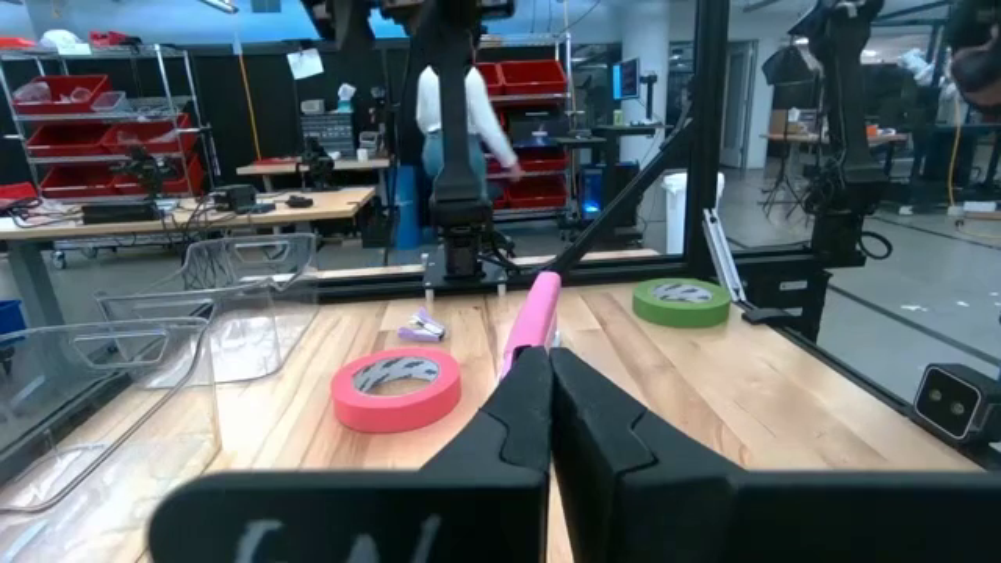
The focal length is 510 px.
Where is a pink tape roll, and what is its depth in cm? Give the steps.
Pixel: (369, 413)
Endpoints: (331, 398), (458, 382)
Span in pixels = √((458 − 331)² + (398 − 382)²) = 128 px
Real span ≈ 11.3 cm
Distance from the camera = focal length × real span / span in pixels = 510 × 11.3 / 128 = 45.0 cm
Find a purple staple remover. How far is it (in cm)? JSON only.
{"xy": [426, 330], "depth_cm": 61.4}
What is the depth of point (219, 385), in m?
0.528
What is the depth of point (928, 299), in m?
2.936
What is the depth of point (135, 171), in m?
2.406
